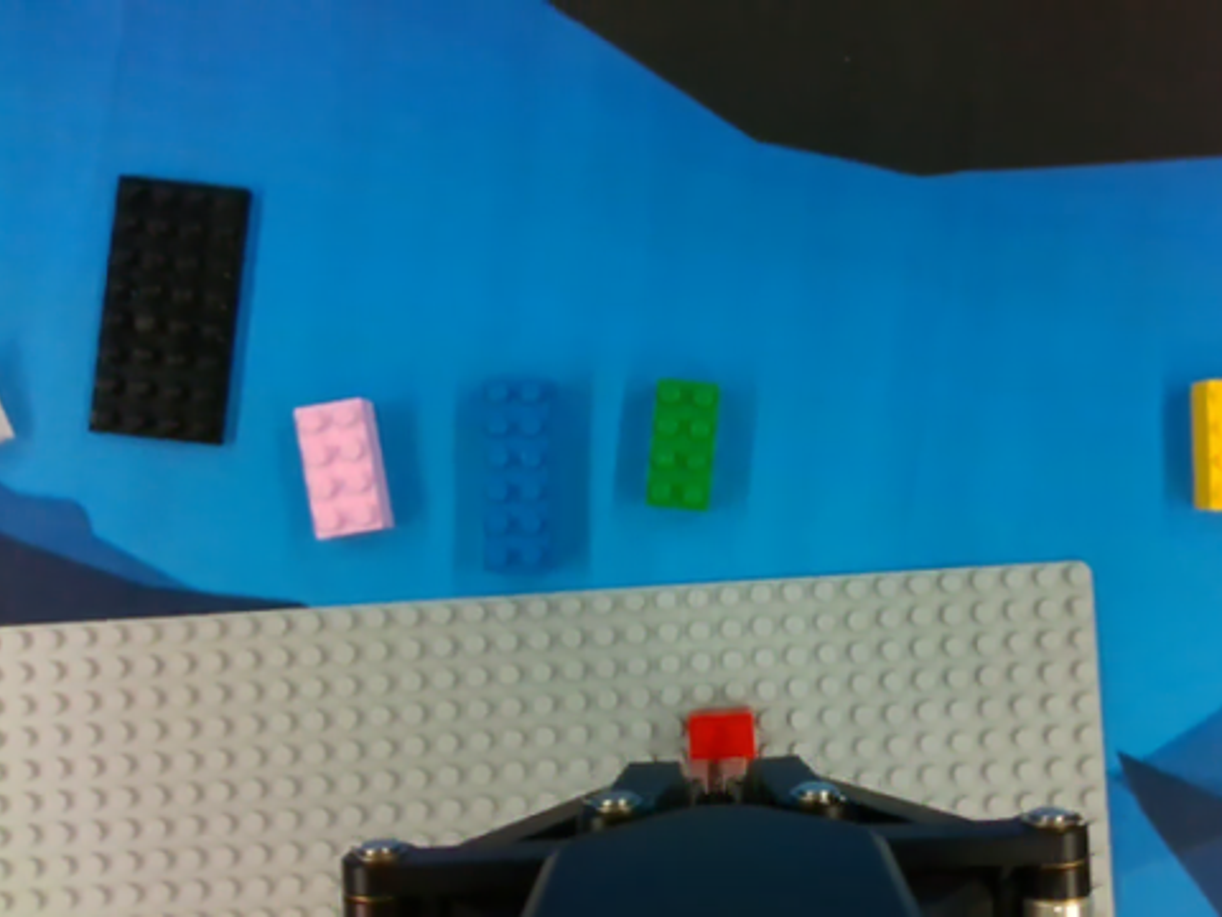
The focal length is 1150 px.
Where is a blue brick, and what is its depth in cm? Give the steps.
Position in the image: (518, 398)
Edges: (518, 380), (518, 571)
Size in the image = 571 - 380 = 191 px
Actual size ≈ 4.8 cm
Distance = focal length * actual size / size in the image = 1150 * 4.8 / 191 = 28.9 cm
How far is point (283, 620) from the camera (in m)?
0.285
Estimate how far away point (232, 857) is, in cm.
28.4
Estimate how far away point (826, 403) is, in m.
0.291
